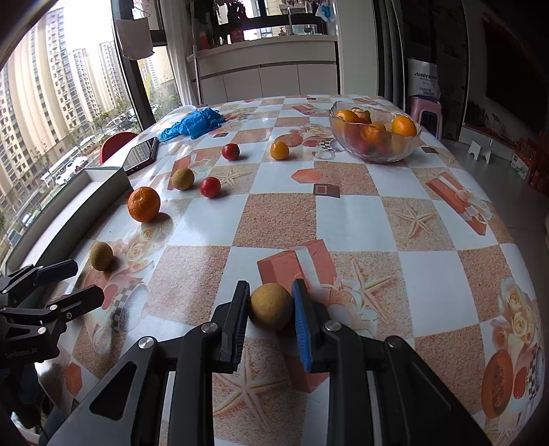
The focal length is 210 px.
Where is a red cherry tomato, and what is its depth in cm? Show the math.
Pixel: (210, 186)
Endpoints: (210, 176), (210, 198)
Size in the image = 198 - 176 = 22 px
Physical size ~ 2.2 cm
Depth = focal length * physical size / size in the image = 210 * 2.2 / 22 = 21.0 cm
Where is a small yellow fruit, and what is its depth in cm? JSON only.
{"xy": [184, 177], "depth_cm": 21.8}
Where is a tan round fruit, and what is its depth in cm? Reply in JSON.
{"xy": [271, 301], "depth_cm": 10.3}
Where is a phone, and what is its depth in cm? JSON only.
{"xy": [141, 155], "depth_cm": 34.2}
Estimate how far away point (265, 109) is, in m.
0.440
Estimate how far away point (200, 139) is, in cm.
34.8
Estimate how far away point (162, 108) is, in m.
1.328
